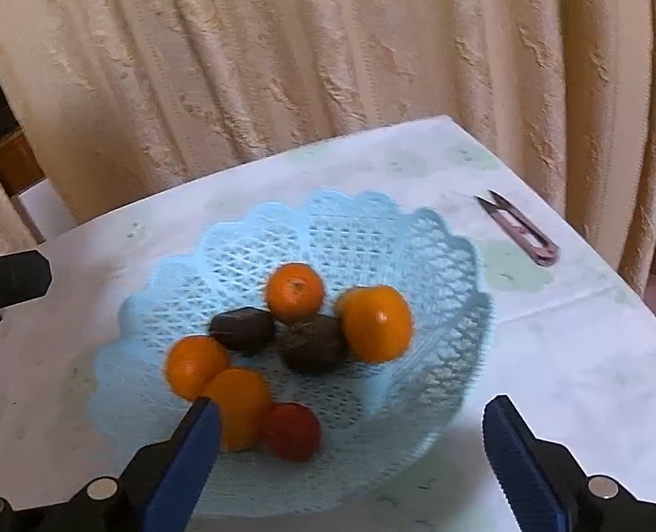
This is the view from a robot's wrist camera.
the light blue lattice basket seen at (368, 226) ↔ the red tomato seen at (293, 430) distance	13.8 centimeters
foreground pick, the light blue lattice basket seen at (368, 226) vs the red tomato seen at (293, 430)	the red tomato
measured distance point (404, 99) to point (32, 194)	76.2 centimeters
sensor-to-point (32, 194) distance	72.4 centimeters
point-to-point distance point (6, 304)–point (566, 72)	86.6 centimeters
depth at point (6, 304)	12.3 centimeters
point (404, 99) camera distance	72.3 centimeters
